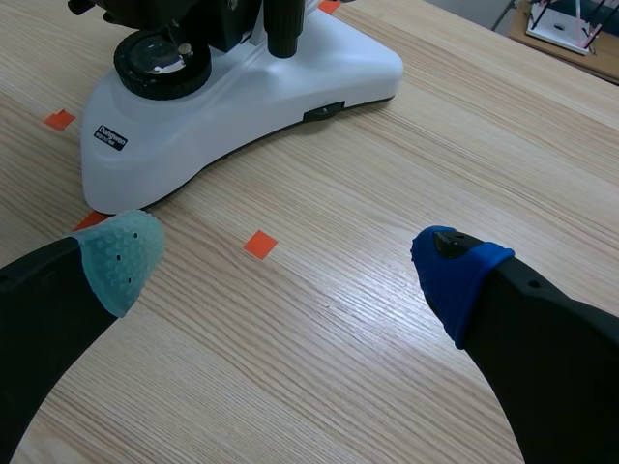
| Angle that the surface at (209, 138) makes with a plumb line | 5 degrees |
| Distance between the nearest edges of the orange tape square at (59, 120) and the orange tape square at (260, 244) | 0.20 m |
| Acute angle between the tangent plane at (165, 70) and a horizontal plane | 5 degrees |
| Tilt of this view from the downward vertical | 27 degrees |
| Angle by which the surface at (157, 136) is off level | 25 degrees |
